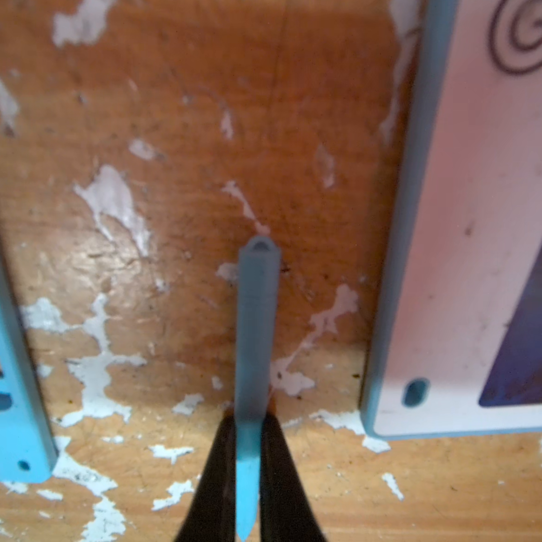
### What lateral and vertical jog brings the TCP onto the line toward the light blue stylus in cm? No need to be exact. Format: JSON Use signs: + is left and down.
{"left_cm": 0, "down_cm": -6}

### How much must you move, and which ways, to put your fingers on the tablet located at [540, 325] in cm? No need to be exact. Format: JSON Use signs: + is left and down and forward.
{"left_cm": -7, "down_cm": -4, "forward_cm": 0}

### How far from the camera would you say the light blue stylus is in cm? No need to be exact. Format: JSON
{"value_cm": 6}

